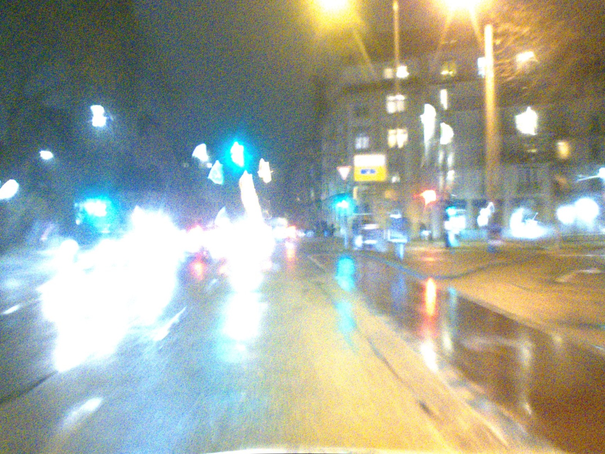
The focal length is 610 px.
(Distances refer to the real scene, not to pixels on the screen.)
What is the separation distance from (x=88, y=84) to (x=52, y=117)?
11560 millimetres

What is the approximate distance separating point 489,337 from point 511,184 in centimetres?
5801

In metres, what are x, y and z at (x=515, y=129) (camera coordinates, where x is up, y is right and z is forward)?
(9.56, 21.84, 62.70)

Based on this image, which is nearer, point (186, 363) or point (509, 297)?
point (186, 363)

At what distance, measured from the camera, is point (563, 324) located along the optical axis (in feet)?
30.4

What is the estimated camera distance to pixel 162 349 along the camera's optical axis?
738 centimetres

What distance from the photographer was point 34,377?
19.9ft

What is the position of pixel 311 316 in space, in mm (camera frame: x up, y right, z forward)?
(-1362, 144, 9774)

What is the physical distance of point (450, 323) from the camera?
907cm

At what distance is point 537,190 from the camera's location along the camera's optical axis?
206ft

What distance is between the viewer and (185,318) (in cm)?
971

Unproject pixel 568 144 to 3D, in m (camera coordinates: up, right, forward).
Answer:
(8.22, 27.71, 63.84)

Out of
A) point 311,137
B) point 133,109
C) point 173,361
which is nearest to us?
point 173,361

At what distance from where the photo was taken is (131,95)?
38494mm

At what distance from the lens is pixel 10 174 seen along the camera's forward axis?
3400 cm

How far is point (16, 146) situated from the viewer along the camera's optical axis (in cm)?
3408

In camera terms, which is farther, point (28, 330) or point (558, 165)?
point (558, 165)

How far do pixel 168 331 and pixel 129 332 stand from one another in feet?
1.72

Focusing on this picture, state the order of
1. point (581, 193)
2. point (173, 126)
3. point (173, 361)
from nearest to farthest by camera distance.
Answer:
1. point (173, 361)
2. point (173, 126)
3. point (581, 193)

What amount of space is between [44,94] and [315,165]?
15.2m

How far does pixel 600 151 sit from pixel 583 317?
5957 cm

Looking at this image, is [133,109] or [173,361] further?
[133,109]

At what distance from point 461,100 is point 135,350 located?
60.8 meters
